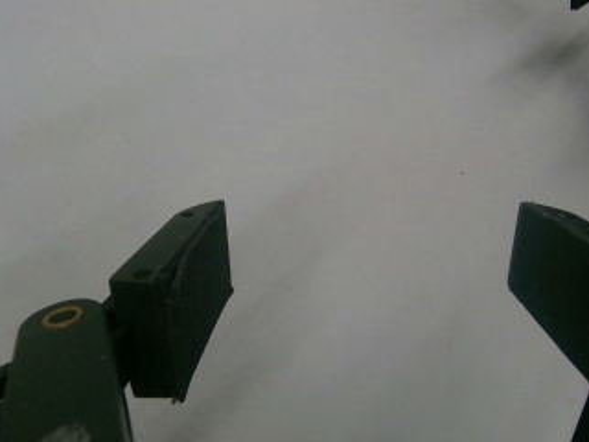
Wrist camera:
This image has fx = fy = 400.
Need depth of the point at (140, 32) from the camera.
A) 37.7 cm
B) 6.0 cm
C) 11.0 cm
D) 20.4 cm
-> D)
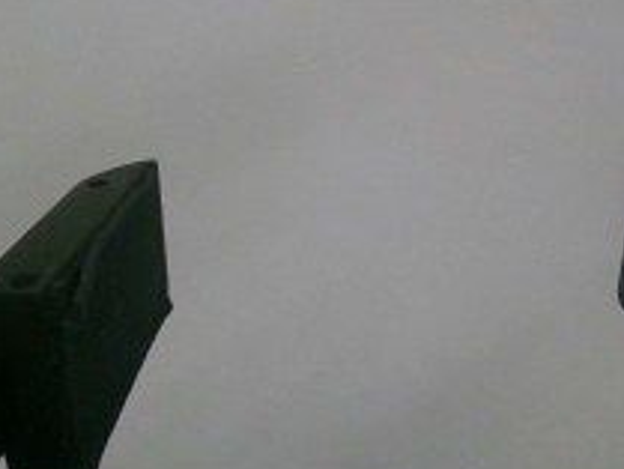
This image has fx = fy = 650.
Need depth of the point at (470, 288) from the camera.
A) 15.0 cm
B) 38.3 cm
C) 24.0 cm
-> C)
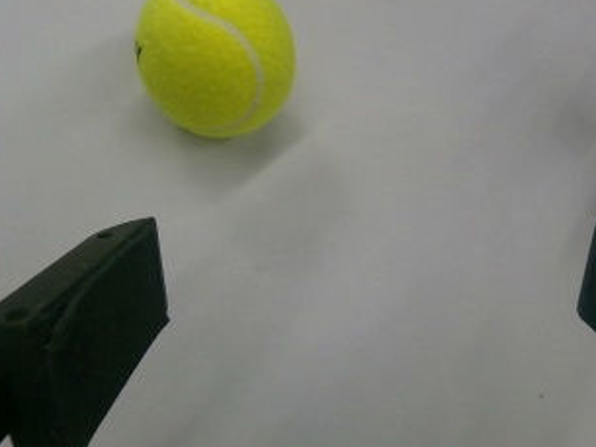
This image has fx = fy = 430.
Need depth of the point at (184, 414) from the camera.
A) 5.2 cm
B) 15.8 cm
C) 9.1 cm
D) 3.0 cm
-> B)
